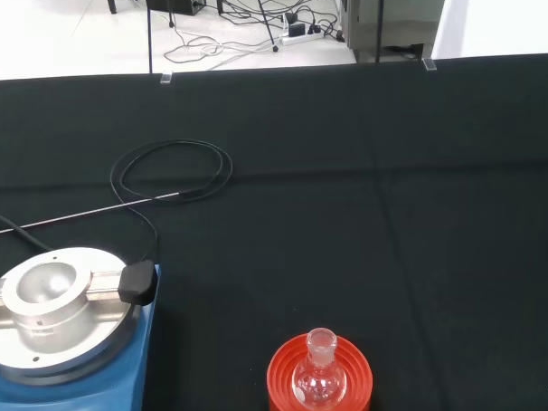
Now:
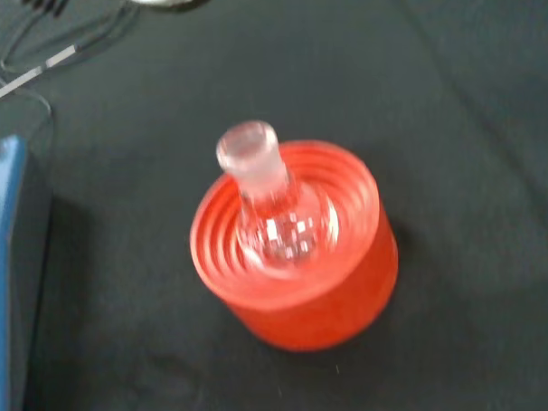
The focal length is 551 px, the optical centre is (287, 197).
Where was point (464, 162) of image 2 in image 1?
[413, 371]
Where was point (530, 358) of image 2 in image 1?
out of view
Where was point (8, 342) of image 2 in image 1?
[139, 398]
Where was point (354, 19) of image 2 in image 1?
[368, 252]
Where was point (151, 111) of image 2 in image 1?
[229, 264]
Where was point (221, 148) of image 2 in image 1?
[309, 338]
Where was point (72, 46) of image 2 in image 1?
[178, 192]
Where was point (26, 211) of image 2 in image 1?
[152, 314]
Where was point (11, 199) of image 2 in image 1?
[151, 306]
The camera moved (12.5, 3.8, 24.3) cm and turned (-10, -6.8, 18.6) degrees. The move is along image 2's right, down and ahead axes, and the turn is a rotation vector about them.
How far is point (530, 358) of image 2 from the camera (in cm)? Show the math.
In image 1: out of view, so can't triangulate
Estimated depth ≈ 23.6 cm
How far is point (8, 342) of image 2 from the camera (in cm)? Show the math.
In image 1: (139, 398)
Lens distortion: small
Corrected for the turn = (139, 398) rotated by (10, 6.8, -18.6) degrees = (263, 317)
Parallax in x = 263 - 8 = 255 px
Pixels from centre = 263 - 287 = -24 px
Depth = (focal length · move right - pixels from centre · move ahead) / parallax = (551 · 12.5 - (-24) · 24.3) / 255 = (6887.5 - (-583.2)) / 255 = 7470.7 / 255 = 29.3 cm
